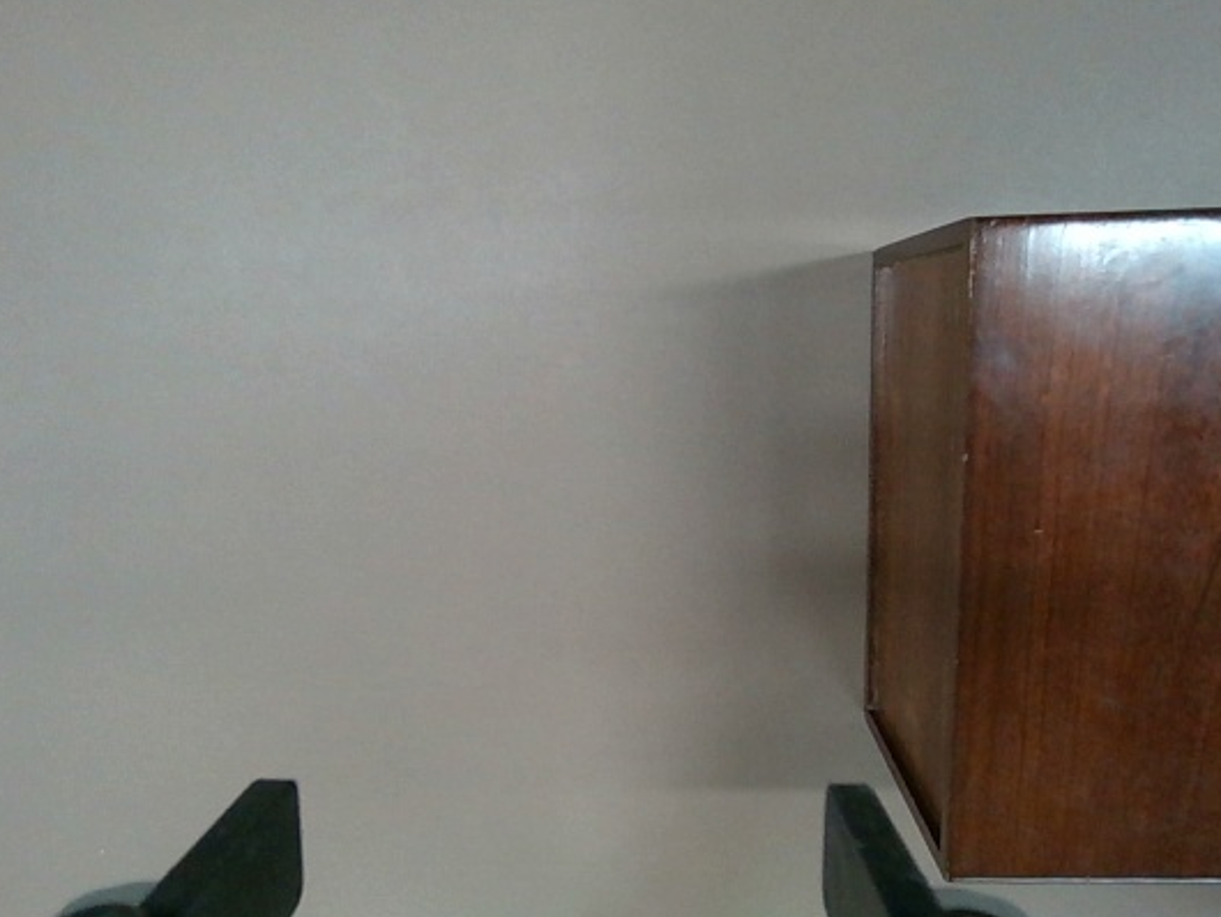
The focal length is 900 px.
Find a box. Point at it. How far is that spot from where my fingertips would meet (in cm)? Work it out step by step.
Where the fingertips would meet: pixel (561, 831), depth ~ 16.4 cm
Box: pixel (1141, 556), depth ~ 43.7 cm
Ahead = object depth - fingertip depth = 43.7 - 16.4 = 27.3 cm
Right of the fingertips ~ 26.9 cm
Down from the fingertips ~ -3.1 cm
Total distance = sqrt(ahead**2 + right**2 + down**2) = sqrt(27.3**2 + 26.9**2 + (-3.1)**2) = 38.5 cm
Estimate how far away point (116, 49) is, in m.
0.63
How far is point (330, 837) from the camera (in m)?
0.73
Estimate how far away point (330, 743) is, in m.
0.72
